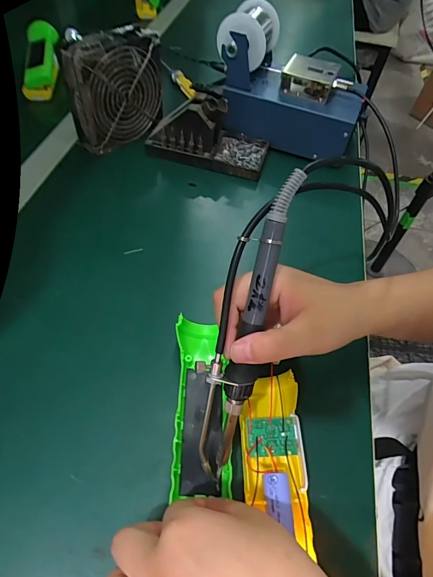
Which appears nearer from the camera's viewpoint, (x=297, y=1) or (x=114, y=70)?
(x=114, y=70)

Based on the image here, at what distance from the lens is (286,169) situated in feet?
1.602

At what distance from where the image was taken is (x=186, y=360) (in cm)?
29.3

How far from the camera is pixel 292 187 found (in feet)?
0.675

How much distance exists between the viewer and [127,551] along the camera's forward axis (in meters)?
0.186

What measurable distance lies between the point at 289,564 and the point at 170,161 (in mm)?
449

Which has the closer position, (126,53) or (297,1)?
(126,53)

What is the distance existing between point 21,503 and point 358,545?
9.45 inches

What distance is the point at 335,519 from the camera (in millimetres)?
253

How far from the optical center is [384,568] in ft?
0.862

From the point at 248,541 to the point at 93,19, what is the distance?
130.1 cm

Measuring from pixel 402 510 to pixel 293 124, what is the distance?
0.436 m

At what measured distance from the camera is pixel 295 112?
0.457m

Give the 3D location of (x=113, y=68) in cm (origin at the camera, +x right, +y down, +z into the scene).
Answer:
(-12.2, -26.1, 41.7)

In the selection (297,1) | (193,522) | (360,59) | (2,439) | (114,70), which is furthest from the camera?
(360,59)

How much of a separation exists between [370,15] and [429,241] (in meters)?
1.063

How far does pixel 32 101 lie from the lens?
0.572 meters

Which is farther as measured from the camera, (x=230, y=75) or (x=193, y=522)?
(x=230, y=75)

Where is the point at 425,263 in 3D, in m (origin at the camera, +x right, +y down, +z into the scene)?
(0.806, -0.095, 1.355)

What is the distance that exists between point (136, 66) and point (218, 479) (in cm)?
46.6

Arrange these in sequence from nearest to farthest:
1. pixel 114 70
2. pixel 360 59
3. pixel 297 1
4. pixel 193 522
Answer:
1. pixel 193 522
2. pixel 114 70
3. pixel 297 1
4. pixel 360 59

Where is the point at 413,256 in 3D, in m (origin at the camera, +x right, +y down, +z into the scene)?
(0.771, -0.123, 1.375)

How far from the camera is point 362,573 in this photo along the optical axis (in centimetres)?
23.5
